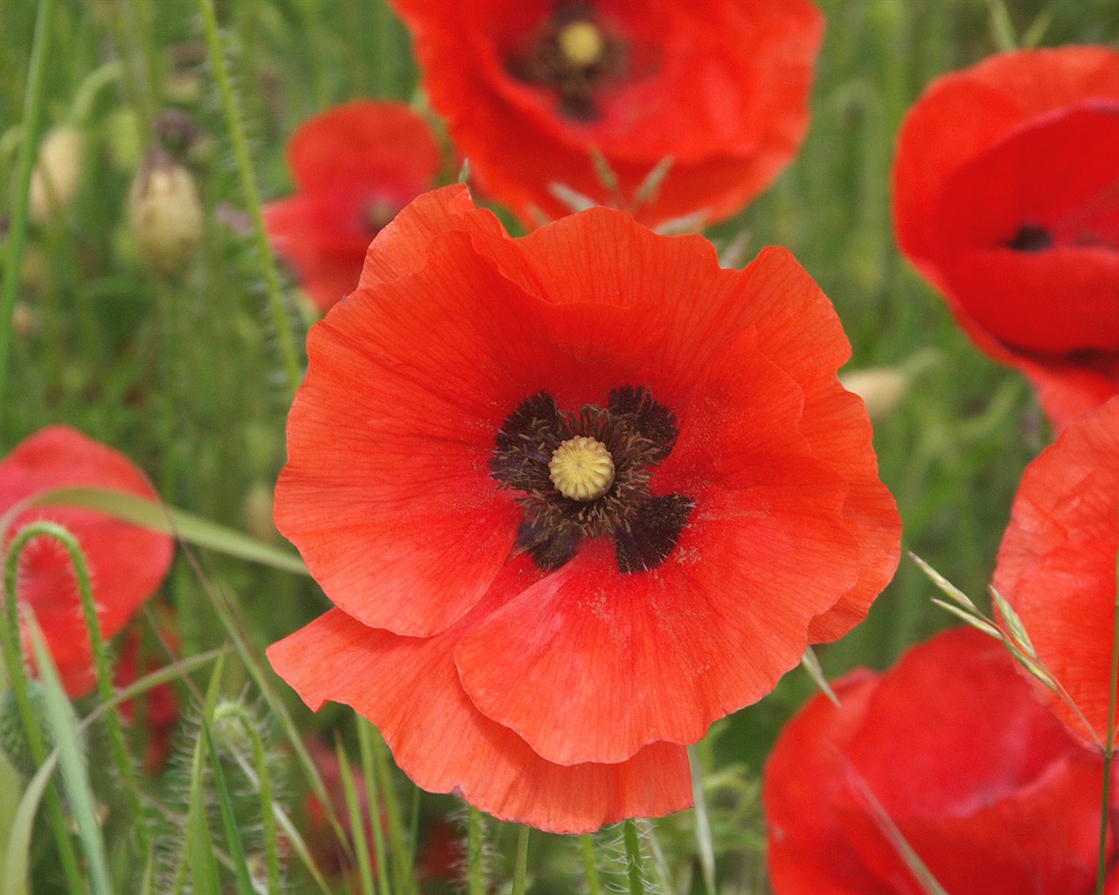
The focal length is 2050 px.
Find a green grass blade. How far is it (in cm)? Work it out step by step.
Pixel: (170, 523)
Opposite edges: (38, 495), (304, 566)
Apparent size = √((304 - 38)² + (566 - 495)²) = 275 px
Real size ≈ 3.4 cm
Depth = focal length × real size / apparent size = 2050 × 3.4 / 275 = 25.3 cm
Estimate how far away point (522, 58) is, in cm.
38.2
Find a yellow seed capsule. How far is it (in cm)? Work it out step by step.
Pixel: (164, 212)
Opposite edges: (159, 150), (170, 272)
Apparent size = √((170 - 159)² + (272 - 150)²) = 122 px
Real size ≈ 2.0 cm
Depth = focal length × real size / apparent size = 2050 × 2.0 / 122 = 33.6 cm
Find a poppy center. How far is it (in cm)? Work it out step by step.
Pixel: (591, 478)
Opposite edges: (502, 426), (683, 530)
Apparent size = √((683 - 502)² + (530 - 426)²) = 209 px
Real size ≈ 2.5 cm
Depth = focal length × real size / apparent size = 2050 × 2.5 / 209 = 24.5 cm
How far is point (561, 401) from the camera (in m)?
0.244
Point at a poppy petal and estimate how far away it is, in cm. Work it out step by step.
Pixel: (684, 600)
Opposite edges: (532, 747), (808, 448)
Apparent size = √((808 - 532)² + (747 - 448)²) = 407 px
Real size ≈ 4.3 cm
Depth = focal length × real size / apparent size = 2050 × 4.3 / 407 = 21.7 cm
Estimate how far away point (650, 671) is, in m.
0.216
